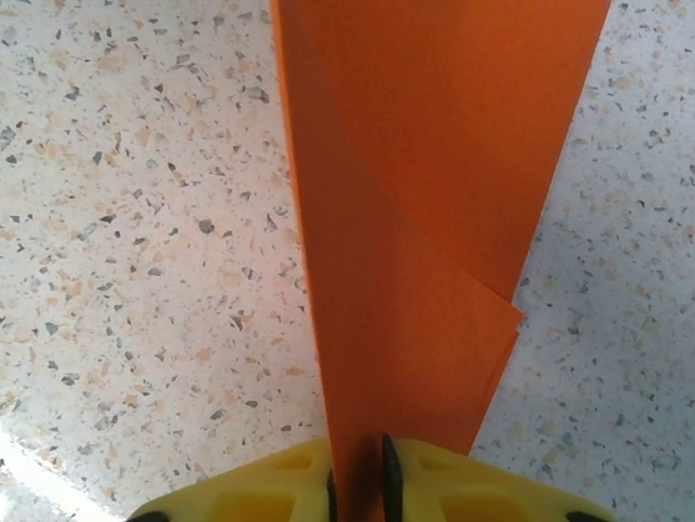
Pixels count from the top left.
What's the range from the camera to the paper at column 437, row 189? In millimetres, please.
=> 129
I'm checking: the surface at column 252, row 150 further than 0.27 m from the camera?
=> No
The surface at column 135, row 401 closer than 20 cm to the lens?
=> Yes
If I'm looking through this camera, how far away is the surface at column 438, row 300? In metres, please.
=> 0.118
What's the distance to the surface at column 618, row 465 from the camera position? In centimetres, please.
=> 12.3
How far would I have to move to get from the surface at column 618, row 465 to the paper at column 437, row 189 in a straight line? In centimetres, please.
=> 8.6
